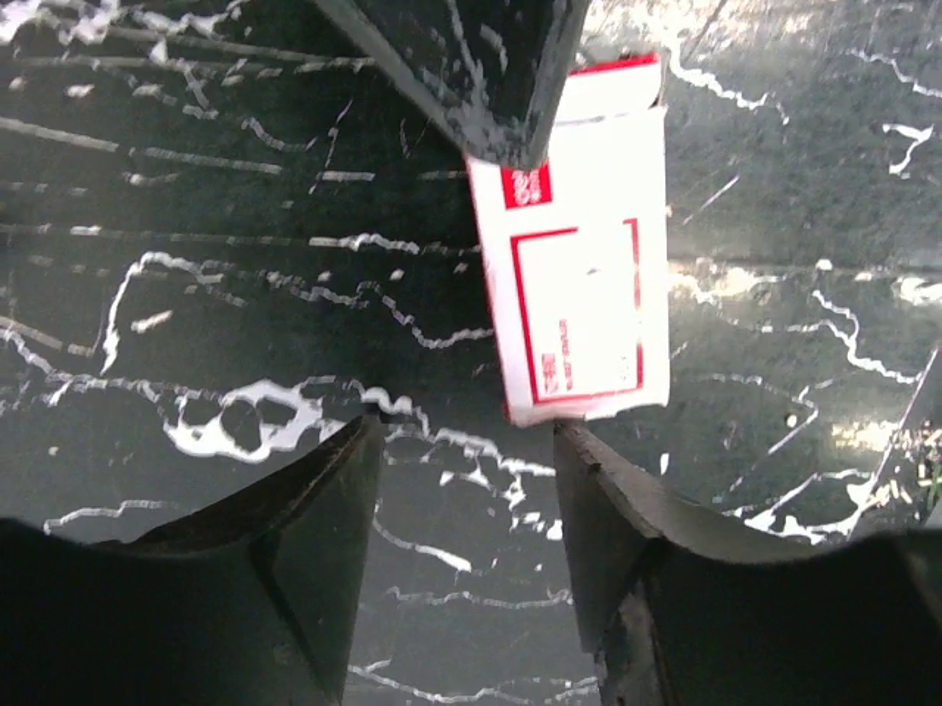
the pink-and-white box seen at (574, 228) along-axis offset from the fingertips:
1.6 centimeters
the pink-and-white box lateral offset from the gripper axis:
Right: 2.3 centimeters
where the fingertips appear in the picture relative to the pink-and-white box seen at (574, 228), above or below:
Below
